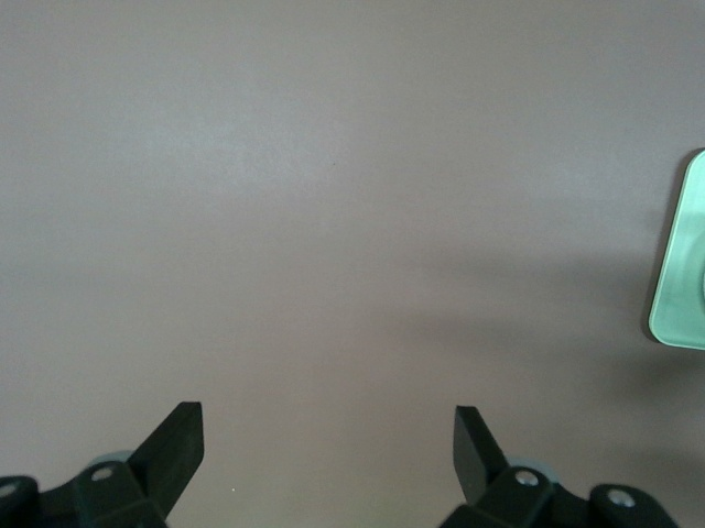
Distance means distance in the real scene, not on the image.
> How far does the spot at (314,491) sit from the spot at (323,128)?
Around 52.5 centimeters
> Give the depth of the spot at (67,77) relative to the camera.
Around 56.5 centimeters
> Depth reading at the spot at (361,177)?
Around 57.0 centimeters
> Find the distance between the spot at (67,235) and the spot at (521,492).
Around 67.2 centimeters
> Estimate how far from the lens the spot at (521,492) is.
Around 9.9 centimeters
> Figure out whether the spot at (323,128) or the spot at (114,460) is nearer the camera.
The spot at (114,460)
